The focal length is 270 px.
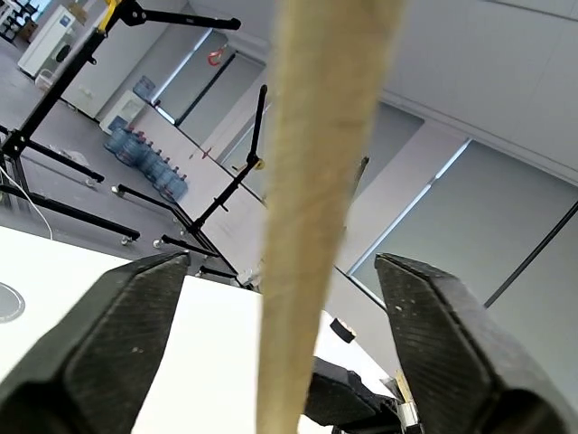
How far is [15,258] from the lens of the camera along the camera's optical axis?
323 millimetres

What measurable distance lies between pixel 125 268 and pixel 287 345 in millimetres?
59

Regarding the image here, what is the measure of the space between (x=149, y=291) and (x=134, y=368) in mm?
19

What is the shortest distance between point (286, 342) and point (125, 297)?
5.6cm

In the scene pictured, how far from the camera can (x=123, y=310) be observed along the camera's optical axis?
6.3 cm

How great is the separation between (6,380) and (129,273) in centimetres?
3.1

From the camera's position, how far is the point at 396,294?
0.09 m

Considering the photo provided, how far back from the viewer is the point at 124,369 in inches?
2.51

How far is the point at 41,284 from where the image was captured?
321mm

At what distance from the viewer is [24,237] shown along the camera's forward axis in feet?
1.19

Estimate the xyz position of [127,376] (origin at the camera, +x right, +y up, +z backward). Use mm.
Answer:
(-38, -33, -65)

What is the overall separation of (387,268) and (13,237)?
1.522 feet

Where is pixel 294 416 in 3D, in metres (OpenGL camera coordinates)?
(0.002, -0.078, -0.119)

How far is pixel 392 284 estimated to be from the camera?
88 mm

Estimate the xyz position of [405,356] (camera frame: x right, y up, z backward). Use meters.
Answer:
(0.033, -0.034, -0.079)

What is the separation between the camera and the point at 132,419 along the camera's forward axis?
0.07 m

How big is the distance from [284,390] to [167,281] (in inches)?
2.52

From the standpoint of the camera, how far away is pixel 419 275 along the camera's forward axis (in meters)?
0.07
